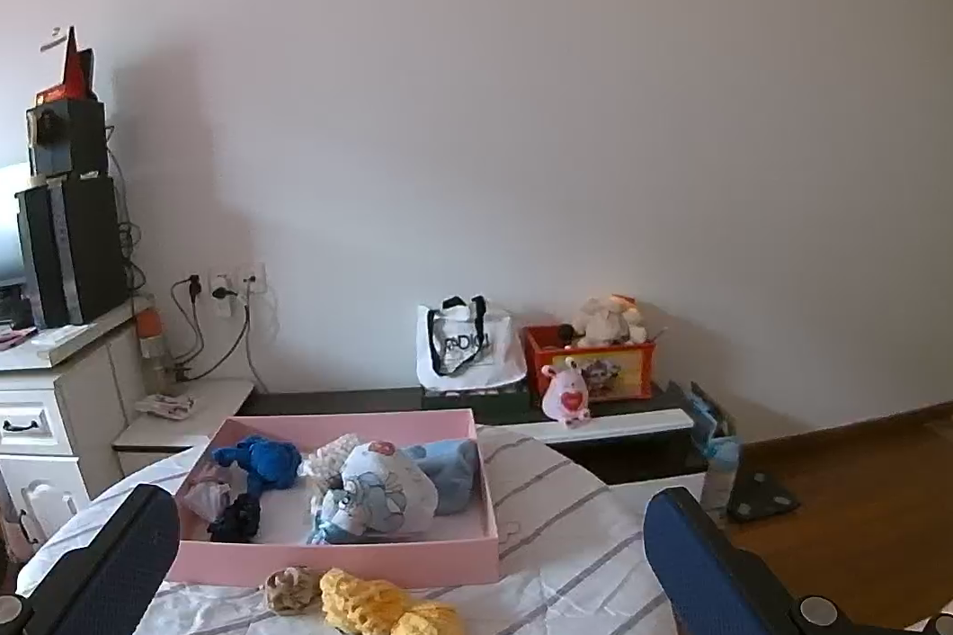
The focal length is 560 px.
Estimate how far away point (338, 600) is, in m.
0.361
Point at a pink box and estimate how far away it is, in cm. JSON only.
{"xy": [457, 550], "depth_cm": 41.3}
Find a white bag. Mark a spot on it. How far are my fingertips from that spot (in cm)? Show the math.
Where the fingertips would meet: at (413, 487), depth ≈ 12.9 cm
White bag: at (467, 344), depth ≈ 153.4 cm
Ahead = object depth − fingertip depth = 153.4 − 12.9 = 140.5 cm
Right of the fingertips ≈ 16.0 cm
Down from the fingertips ≈ -0.9 cm
Distance = √(ahead² + right² + down²) = √(140.5² + 16.0² + (-0.9)²) = 141.4 cm
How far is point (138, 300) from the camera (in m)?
1.583
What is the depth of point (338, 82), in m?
1.483
